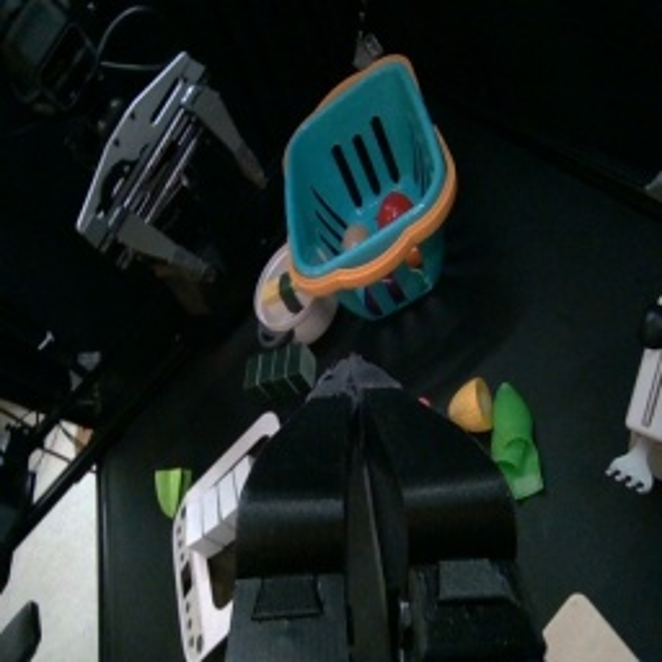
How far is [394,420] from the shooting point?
98 mm

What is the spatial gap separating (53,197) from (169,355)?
11.67 inches

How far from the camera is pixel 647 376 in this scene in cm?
25.3

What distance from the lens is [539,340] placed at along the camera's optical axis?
16.73 inches

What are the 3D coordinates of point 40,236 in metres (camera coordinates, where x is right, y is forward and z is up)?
(-0.538, 0.746, 0.134)

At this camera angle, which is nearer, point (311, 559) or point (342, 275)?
point (311, 559)

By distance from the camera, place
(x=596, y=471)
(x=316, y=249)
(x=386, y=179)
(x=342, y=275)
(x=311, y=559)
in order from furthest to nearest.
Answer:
(x=386, y=179), (x=316, y=249), (x=342, y=275), (x=596, y=471), (x=311, y=559)

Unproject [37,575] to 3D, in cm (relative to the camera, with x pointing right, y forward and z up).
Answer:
(-53.2, 73.1, -33.1)

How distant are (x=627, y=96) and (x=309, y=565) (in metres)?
0.51

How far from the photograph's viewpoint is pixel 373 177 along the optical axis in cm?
64.6

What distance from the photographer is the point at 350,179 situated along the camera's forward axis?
0.65 m

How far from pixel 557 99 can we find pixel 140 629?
2.412 ft

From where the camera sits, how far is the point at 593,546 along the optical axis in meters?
0.32

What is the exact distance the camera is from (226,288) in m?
0.70

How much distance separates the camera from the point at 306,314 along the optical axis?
553 mm

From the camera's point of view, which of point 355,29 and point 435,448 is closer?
point 435,448

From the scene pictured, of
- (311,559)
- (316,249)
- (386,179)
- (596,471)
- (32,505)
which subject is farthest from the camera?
(32,505)

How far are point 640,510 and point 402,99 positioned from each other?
453 mm

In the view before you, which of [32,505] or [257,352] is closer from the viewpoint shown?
[257,352]

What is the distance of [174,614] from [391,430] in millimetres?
530

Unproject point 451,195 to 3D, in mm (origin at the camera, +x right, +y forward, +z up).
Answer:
(121, 404, 103)

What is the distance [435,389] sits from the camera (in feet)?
1.52

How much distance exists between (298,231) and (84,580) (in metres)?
0.56
